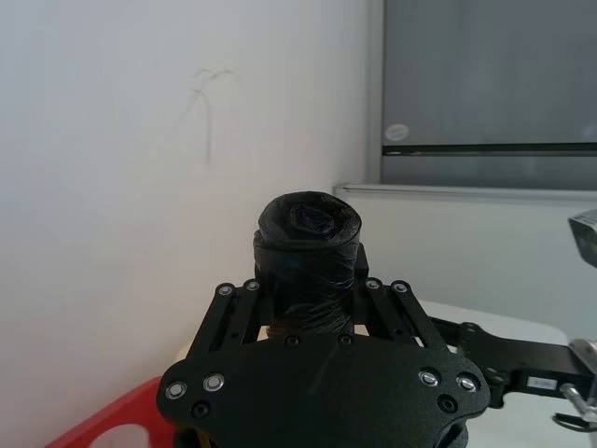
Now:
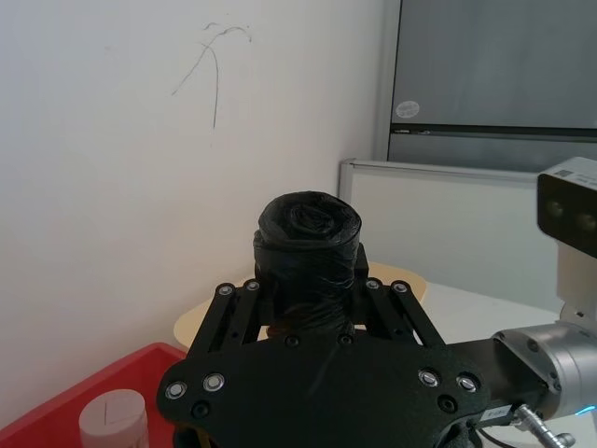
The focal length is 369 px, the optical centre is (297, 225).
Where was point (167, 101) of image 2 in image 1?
[162, 145]
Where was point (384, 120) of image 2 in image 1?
[375, 145]
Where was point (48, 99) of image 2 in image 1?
[52, 153]
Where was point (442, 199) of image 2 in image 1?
[436, 218]
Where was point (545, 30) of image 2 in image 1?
[523, 52]
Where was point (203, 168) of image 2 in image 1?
[199, 204]
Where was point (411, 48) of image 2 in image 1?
[398, 73]
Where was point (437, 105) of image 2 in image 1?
[427, 126]
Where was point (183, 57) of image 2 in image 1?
[176, 103]
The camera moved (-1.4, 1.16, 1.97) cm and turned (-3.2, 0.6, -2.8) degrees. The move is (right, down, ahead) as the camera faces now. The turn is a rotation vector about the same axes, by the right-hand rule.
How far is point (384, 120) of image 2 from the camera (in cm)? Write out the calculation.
In image 1: (375, 145)
Lens distortion: small
Corrected for the turn = (375, 145) rotated by (3.2, -0.6, 2.8) degrees = (376, 127)
Parallax in x = 376 - 384 = -8 px, too small to triangulate
Estimated depth: about 109.9 cm
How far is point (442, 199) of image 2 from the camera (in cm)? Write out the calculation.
In image 1: (436, 218)
Lens distortion: small
Corrected for the turn = (436, 218) rotated by (3.2, -0.6, 2.8) degrees = (433, 204)
Parallax in x = 433 - 442 = -9 px, too small to triangulate
Estimated depth: about 84.5 cm
